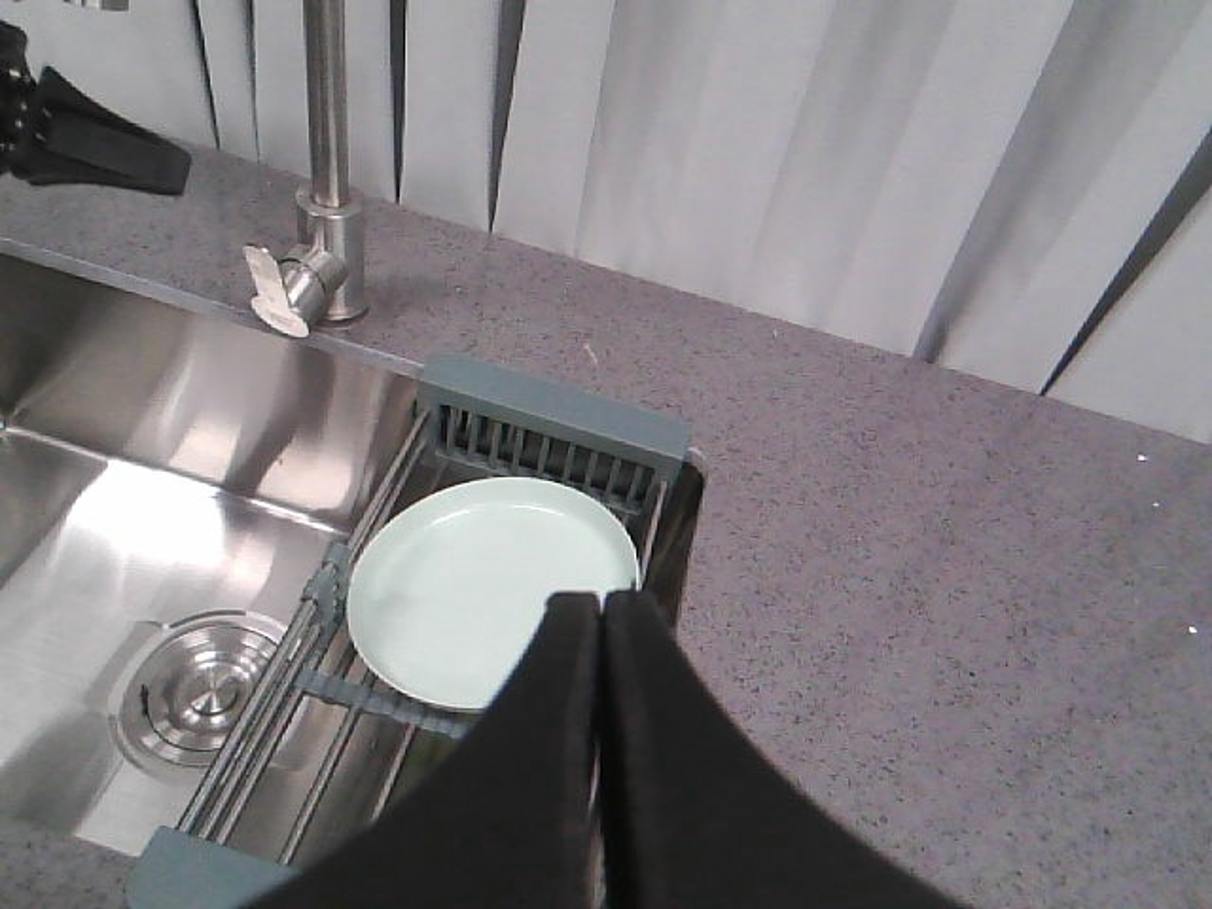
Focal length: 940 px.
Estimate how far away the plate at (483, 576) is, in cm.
60.1
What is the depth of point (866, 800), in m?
0.491
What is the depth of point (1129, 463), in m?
0.714
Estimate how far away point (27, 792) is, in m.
0.624
